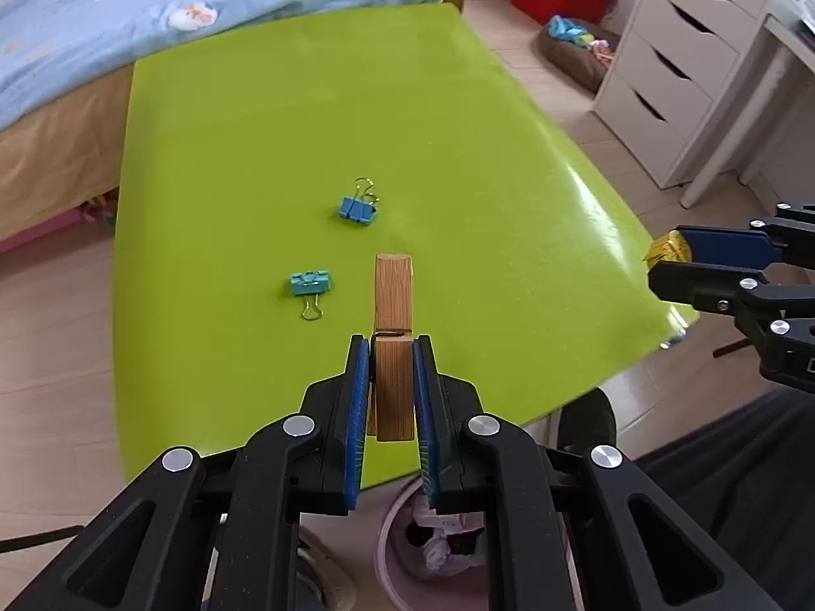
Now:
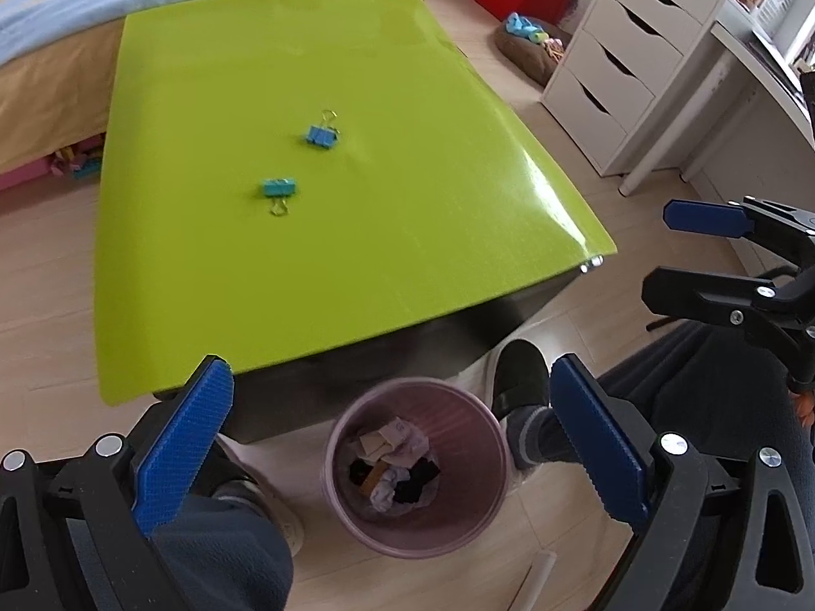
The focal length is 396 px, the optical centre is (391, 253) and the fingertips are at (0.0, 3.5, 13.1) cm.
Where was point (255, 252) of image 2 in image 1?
[286, 368]
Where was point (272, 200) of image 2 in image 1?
[303, 300]
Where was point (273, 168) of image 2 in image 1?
[303, 254]
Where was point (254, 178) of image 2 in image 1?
[281, 272]
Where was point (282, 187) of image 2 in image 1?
[312, 285]
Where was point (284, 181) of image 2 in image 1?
[315, 275]
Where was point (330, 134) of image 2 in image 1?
[367, 207]
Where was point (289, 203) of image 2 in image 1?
[322, 303]
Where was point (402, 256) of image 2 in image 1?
[462, 362]
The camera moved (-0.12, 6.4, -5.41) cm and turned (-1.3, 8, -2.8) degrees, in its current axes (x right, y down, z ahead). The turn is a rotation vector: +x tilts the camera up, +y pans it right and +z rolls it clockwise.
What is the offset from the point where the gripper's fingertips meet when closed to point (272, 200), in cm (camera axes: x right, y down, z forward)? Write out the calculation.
In image 1: (303, 300)
Lens distortion: small
Corrected for the turn = (303, 300) rotated by (1.3, -8, 2.8) degrees = (241, 287)
Parallax in y = 287 - 200 = 87 px
Pixels from centre = 287 - 253 = 34 px
Depth = (focal length * move down - pixels from centre * move ahead) / parallax = (396 * 6.4 - 34 * (-5.41)) / 87 = (2534.4 - (-183.94)) / 87 = 2718.34 / 87 = 31.2 cm
Right of the camera ~ -9.7 cm
Down from the camera ~ -4.4 cm
From the fingertips = (right, down, depth) - fingertips = (-9.7, -4.4, 31.2) - (0.0, 3.5, 13.1) = (-9.7, -7.9, 18.1) cm
Between the fingers? no
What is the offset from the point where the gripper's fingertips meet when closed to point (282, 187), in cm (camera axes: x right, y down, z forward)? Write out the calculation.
In image 1: (312, 285)
Lens distortion: small
Corrected for the turn = (312, 285) rotated by (1.3, -8, 2.8) degrees = (251, 272)
Parallax in y = 272 - 187 = 85 px
Pixels from centre = 272 - 253 = 19 px
Depth = (focal length * move down - pixels from centre * move ahead) / parallax = (396 * 6.4 - 19 * (-5.41)) / 85 = (2534.4 - (-102.79)) / 85 = 2637.19 / 85 = 31.0 cm
Right of the camera ~ -8.9 cm
Down from the camera ~ -5.3 cm
From the fingertips = (right, down, depth) - fingertips = (-8.9, -5.3, 31.0) - (0.0, 3.5, 13.1) = (-8.9, -8.8, 17.9) cm
Between the fingers? no
